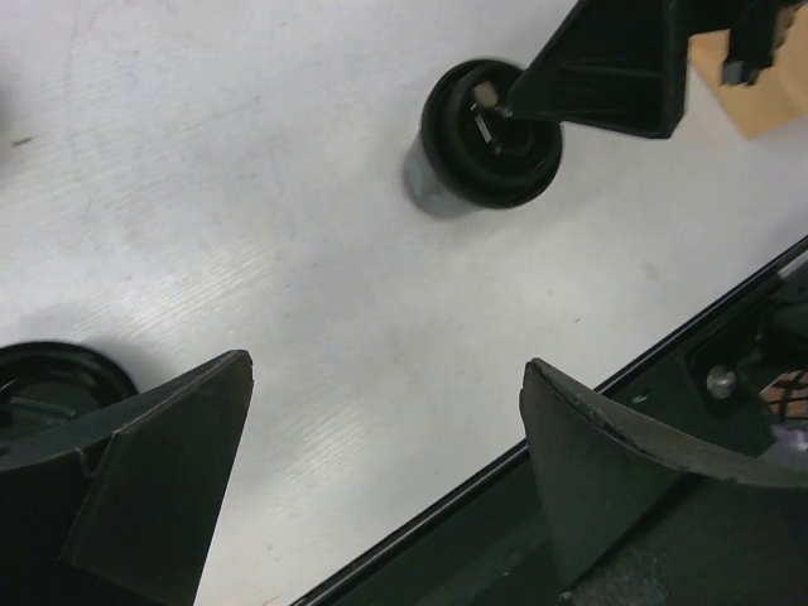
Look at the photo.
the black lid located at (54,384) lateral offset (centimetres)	left: 17.9
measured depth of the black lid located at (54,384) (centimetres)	25.9
